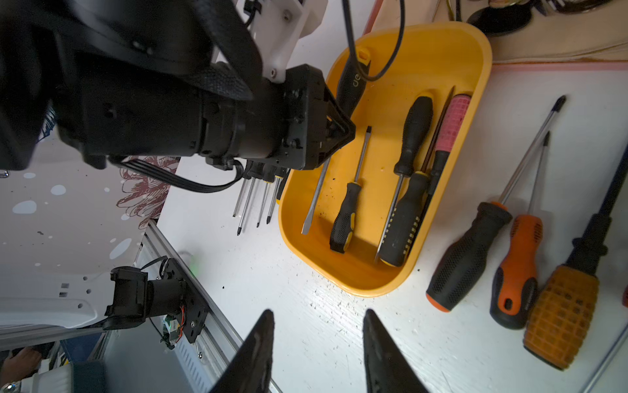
wrist-cam vertical offset from the gripper's centerline to the grey-and-yellow flat-blade screwdriver at [417, 124] - 0.045m up
the grey-and-yellow flat-blade screwdriver at [417, 124] lateral offset from jaws - 0.107m to the right
the grey-and-yellow flat-blade screwdriver at [417, 124] ahead of fingertips along the tool axis - 0.177m
